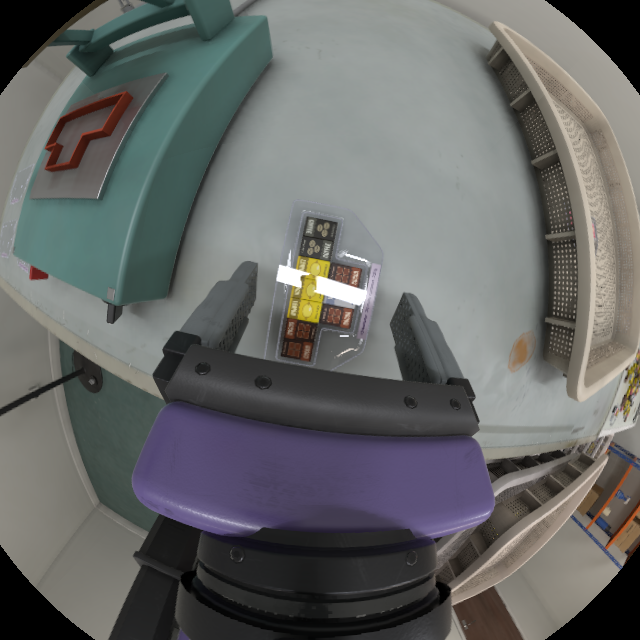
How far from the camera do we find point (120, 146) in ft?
0.305

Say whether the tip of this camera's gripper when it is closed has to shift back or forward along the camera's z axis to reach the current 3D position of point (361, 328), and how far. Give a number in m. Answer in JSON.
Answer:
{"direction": "forward", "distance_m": 0.036}

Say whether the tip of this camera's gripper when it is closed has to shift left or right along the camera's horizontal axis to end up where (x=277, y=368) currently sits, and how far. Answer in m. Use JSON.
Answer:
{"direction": "left", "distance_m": 0.018}

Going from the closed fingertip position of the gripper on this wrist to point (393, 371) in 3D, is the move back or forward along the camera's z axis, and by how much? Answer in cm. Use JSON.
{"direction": "forward", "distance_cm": 5.7}

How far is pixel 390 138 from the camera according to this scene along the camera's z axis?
176 mm

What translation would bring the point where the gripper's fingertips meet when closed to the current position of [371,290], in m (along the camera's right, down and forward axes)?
(0.035, -0.007, 0.032)

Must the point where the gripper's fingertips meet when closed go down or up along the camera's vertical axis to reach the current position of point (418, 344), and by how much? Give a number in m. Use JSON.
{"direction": "down", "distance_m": 0.029}

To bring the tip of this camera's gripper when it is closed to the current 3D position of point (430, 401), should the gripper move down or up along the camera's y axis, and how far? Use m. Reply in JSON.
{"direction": "down", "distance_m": 0.042}

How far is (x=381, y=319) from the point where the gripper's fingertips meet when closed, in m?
0.071

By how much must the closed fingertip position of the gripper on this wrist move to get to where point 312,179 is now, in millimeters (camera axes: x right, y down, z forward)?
(-12, -106, 28)

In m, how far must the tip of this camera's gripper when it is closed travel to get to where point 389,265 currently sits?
0.076

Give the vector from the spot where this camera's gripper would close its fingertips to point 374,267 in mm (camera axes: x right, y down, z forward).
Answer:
(38, -25, 29)

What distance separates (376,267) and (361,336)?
2.25 inches

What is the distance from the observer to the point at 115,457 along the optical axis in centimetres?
104.2

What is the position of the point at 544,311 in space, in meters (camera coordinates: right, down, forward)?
(0.297, -0.011, 0.211)

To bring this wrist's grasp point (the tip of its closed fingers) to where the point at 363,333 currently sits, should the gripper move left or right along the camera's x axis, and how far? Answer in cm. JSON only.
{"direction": "right", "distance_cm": 3.0}

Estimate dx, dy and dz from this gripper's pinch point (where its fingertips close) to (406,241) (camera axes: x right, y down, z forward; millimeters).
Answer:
(71, -53, 40)

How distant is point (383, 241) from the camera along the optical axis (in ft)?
0.629
